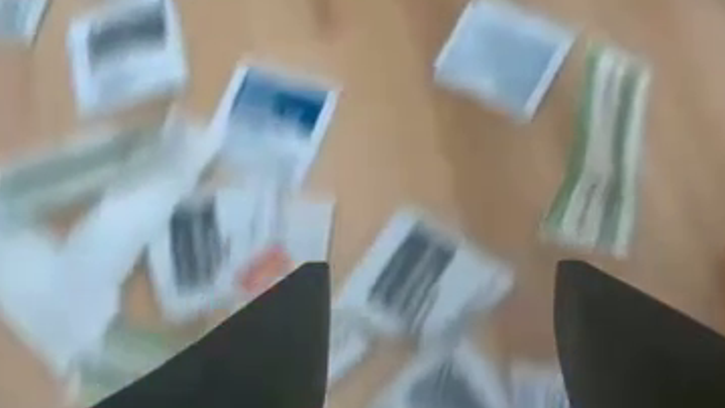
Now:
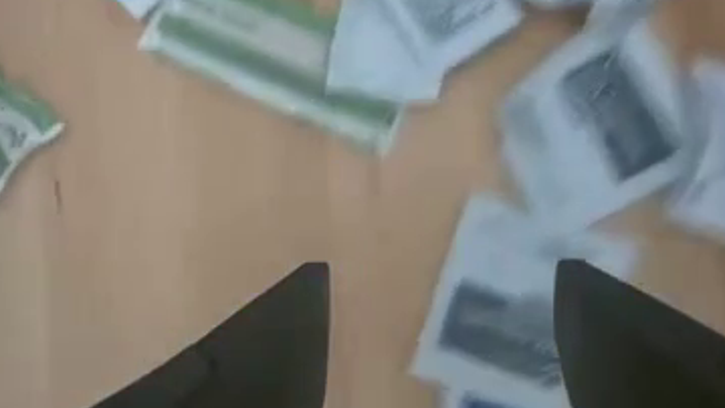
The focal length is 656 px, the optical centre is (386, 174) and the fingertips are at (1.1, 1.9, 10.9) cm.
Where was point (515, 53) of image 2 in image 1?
[367, 378]
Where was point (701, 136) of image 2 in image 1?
out of view
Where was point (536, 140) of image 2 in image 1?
out of view
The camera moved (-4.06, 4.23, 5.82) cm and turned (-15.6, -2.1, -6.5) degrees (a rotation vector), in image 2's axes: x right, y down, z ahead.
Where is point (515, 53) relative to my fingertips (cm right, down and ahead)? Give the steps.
Same point in image 1: (367, 378)
Lens distortion: small
With the camera's turn undone = (367, 378) rotated by (15.6, 2.1, 6.5) degrees = (379, 192)
Disparity in y = 192 - 53 = 139 px
Pixels from centre = 192 - 174 = 18 px
Depth = (focal length × move down - pixels from centre × move ahead) / disparity = (656 × 4.23 - 18 × 5.82) / 139 = (2774.88 - 104.76) / 139 = 2670.12 / 139 = 19.2 cm
Right of the camera = (x - centre x) × depth / focal length = (515 - 386) × 19.2 / 656 = 3.8 cm
Down from the camera = (y - centre y) × depth / focal length = (53 - 174) × 19.2 / 656 = -3.5 cm
From the fingertips = (right, down, depth) - fingertips = (3.8, -3.5, 19.2) - (1.1, 1.9, 10.9) = (2.7, -5.4, 8.3) cm
Between the fingers? no
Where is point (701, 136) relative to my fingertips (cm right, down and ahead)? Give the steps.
Same point in image 1: out of view, so can't triangulate
Depth by eye ≈ 19.0 cm
Right of the camera = (x - centre x) × depth / focal length = (701 - 386) × 19.0 / 656 = 9.1 cm
Down from the camera = (y - centre y) × depth / focal length = (136 - 174) × 19.0 / 656 = -1.1 cm
From the fingertips = (right, down, depth) - fingertips = (9.1, -1.1, 19.0) - (1.1, 1.9, 10.9) = (8.0, -3.0, 8.1) cm
Between the fingers? no
